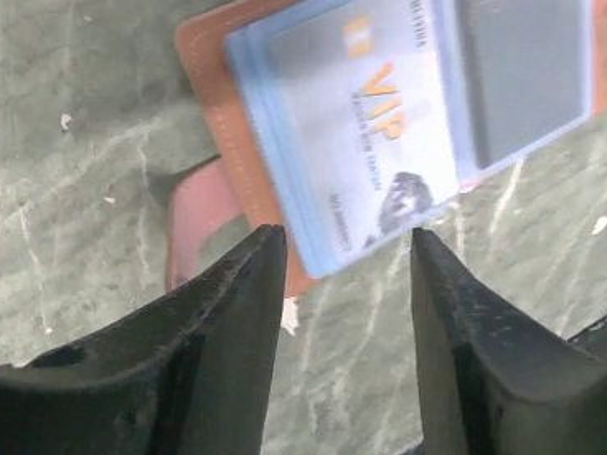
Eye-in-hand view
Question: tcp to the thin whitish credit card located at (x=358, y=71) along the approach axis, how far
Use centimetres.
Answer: 6.5

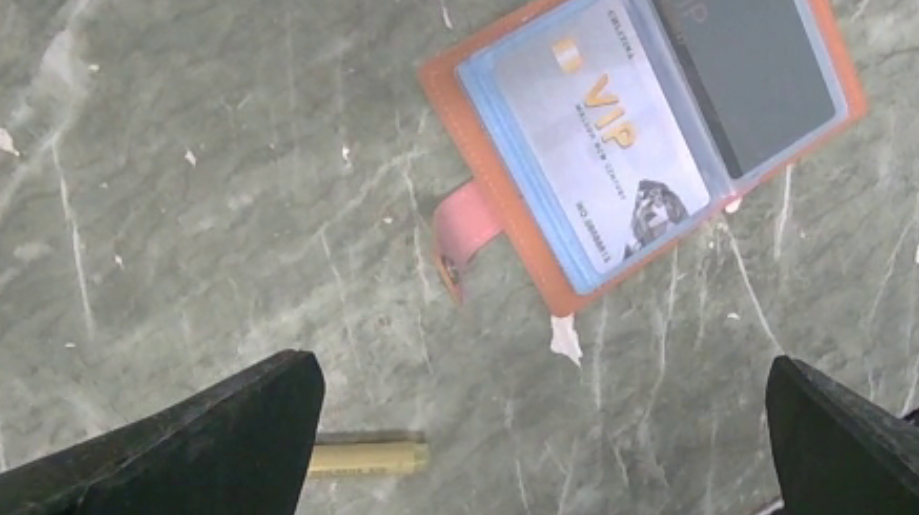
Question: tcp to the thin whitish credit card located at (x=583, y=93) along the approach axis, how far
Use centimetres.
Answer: 15.2

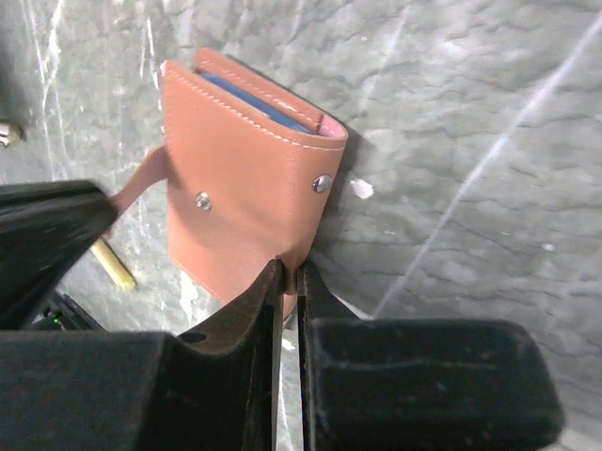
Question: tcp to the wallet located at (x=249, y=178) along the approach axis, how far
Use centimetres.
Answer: 1.4

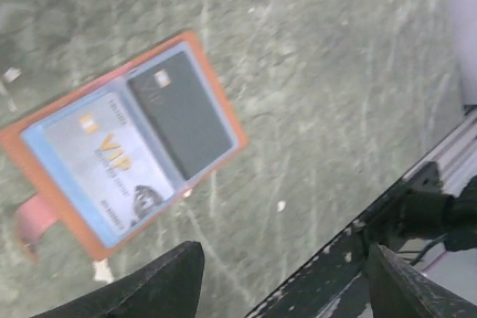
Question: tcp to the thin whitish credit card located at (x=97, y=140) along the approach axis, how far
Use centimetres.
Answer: 13.1

